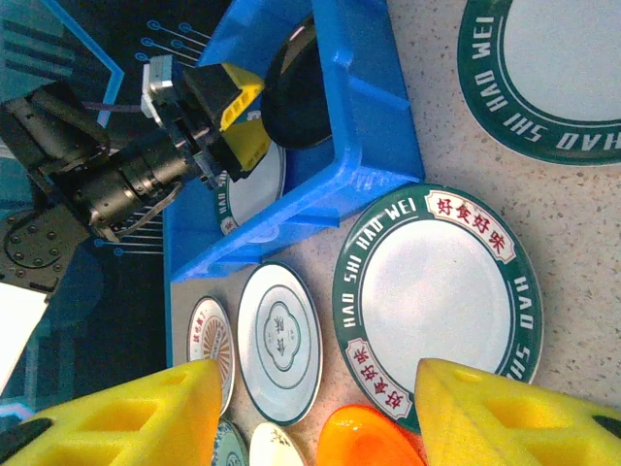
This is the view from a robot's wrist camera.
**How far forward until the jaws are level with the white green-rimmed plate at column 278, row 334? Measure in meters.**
0.279 m

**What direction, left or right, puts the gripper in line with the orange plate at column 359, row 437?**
right

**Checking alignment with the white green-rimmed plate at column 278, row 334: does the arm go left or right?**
left

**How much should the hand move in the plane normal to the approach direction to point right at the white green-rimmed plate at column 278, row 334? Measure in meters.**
left: 0.041 m / down: 0.226 m

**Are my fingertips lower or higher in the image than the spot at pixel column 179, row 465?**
higher

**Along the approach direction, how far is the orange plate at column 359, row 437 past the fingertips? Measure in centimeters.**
14.6 cm

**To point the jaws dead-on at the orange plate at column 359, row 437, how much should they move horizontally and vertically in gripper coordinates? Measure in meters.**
right: 0.039 m / down: 0.225 m

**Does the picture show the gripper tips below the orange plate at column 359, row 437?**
no

